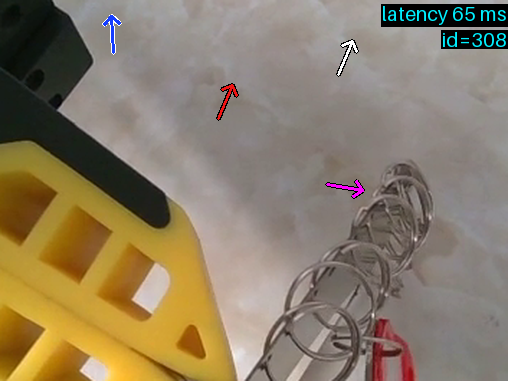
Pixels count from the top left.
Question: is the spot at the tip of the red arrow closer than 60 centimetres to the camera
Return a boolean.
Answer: true

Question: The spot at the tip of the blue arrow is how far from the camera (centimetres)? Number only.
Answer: 38.1

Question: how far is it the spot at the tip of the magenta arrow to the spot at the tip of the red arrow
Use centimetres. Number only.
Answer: 10.1

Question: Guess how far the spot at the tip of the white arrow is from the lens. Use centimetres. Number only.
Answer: 31.0

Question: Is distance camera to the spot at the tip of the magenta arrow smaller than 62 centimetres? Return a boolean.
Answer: true

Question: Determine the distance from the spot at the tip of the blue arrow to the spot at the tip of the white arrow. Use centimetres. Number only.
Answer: 16.6

